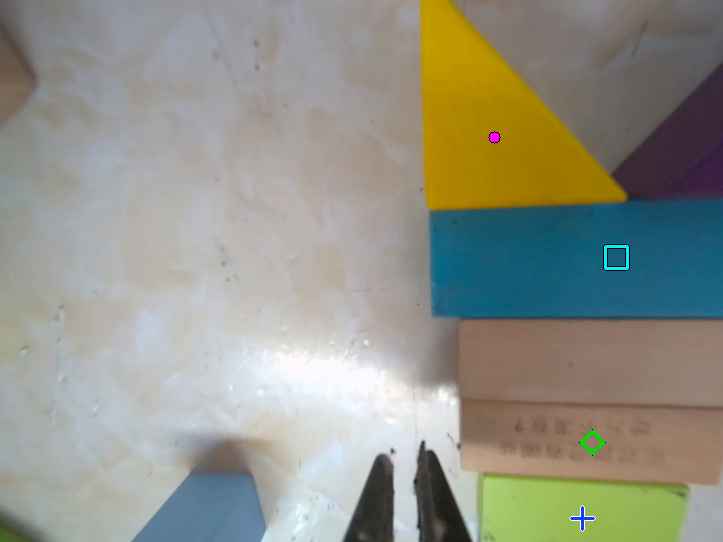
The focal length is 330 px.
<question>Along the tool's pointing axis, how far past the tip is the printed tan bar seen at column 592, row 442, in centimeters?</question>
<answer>Approx. 0.6 centimetres</answer>
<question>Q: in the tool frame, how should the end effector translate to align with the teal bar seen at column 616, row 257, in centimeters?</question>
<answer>Right by 5.3 centimetres; up by 5.7 centimetres</answer>
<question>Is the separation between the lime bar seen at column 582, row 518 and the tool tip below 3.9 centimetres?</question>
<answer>No</answer>
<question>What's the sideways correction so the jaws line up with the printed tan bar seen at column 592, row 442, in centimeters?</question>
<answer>Right by 5.5 centimetres</answer>
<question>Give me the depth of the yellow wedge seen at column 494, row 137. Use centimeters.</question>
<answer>Approx. 6.7 centimetres</answer>
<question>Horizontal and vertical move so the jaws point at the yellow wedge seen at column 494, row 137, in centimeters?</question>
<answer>Right by 1.8 centimetres; up by 8.3 centimetres</answer>
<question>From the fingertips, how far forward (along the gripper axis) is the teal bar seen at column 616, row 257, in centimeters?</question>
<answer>Approx. 1.5 centimetres</answer>
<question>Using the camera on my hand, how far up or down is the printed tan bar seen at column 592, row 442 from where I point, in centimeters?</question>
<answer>Up by 0.5 centimetres</answer>
